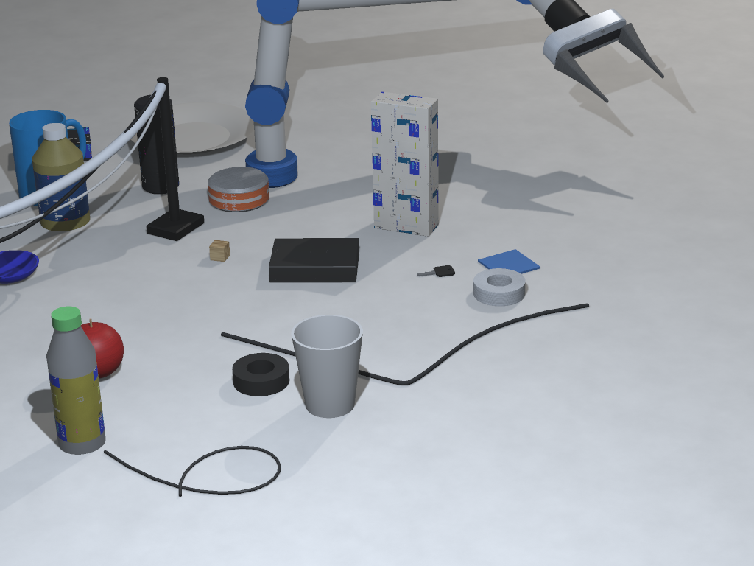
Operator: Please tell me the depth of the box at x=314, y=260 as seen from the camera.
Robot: ~2.07 m
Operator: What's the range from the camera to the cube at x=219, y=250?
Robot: ~2.12 m
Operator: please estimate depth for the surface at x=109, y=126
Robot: ~2.54 m
